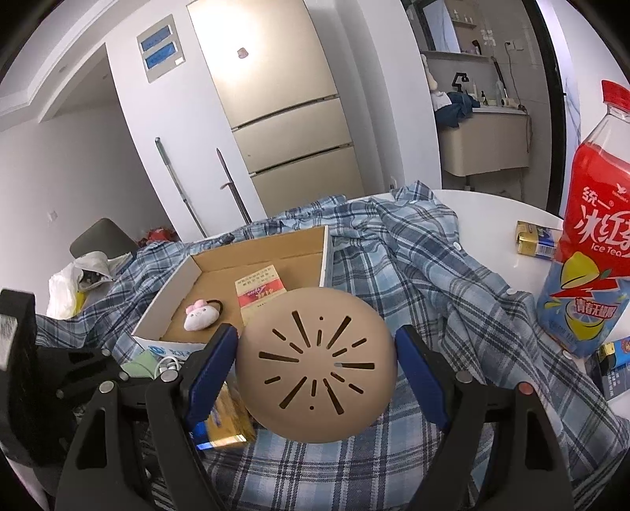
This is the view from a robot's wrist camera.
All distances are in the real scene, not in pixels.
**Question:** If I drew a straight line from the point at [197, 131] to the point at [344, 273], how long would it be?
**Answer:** Approx. 1630 mm.

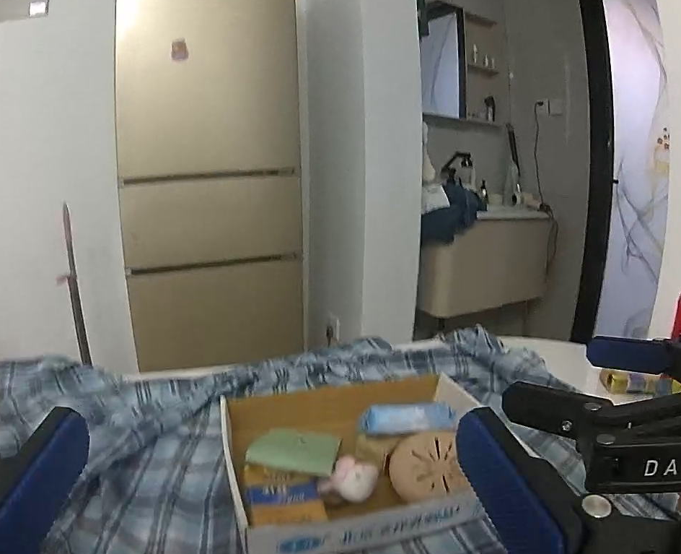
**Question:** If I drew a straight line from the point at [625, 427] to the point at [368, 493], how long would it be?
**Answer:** Approx. 234 mm.

